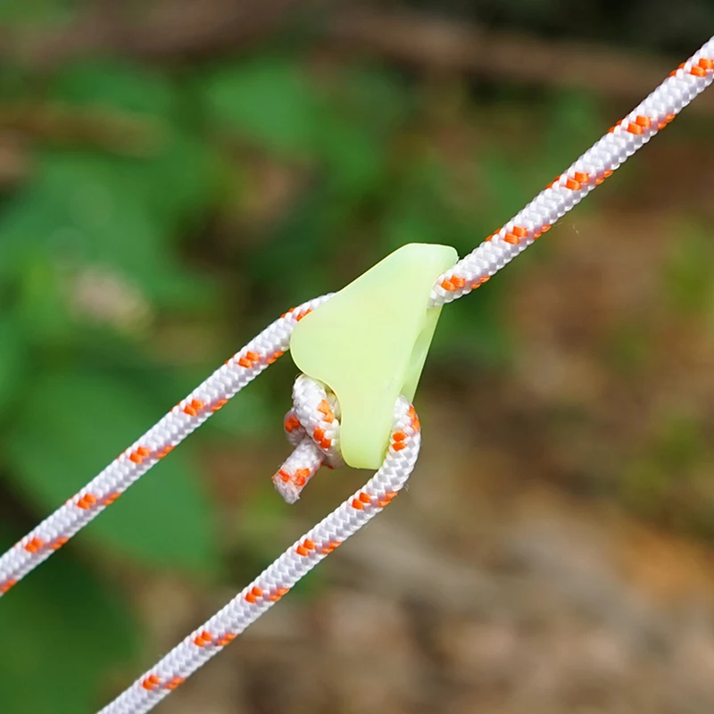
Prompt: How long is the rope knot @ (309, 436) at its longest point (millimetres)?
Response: approximately 16 millimetres

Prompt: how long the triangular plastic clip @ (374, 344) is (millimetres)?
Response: approximately 29 millimetres

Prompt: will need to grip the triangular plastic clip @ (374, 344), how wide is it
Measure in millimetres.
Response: approximately 17 millimetres

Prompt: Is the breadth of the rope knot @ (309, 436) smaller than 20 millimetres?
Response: yep

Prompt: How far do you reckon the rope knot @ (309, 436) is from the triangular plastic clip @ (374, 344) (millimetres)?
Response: approximately 16 millimetres

